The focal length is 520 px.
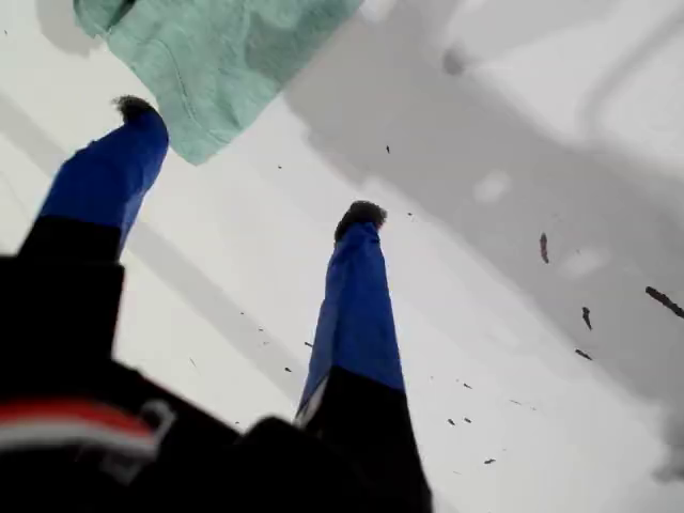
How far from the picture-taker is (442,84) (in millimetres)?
160

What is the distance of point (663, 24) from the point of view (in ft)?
0.420

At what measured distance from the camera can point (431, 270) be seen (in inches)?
7.82

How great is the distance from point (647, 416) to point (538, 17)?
0.144 metres

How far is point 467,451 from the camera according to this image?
0.244m

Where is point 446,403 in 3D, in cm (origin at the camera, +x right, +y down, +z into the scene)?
(4.8, 6.5, 23.4)

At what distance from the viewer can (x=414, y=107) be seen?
167 millimetres

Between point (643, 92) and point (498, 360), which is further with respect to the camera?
point (498, 360)

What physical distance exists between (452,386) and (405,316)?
3.9 cm

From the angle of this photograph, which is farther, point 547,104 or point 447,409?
point 447,409

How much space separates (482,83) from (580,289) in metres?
0.076

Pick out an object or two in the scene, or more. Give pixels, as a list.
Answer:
- tshirt (215, 55)

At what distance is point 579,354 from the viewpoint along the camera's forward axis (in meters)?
0.190

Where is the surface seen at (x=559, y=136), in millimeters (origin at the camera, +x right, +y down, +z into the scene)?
(64, -35, 153)

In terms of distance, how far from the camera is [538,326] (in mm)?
191

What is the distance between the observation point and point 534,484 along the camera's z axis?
0.778ft

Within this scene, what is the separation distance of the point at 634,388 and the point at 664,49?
116 millimetres
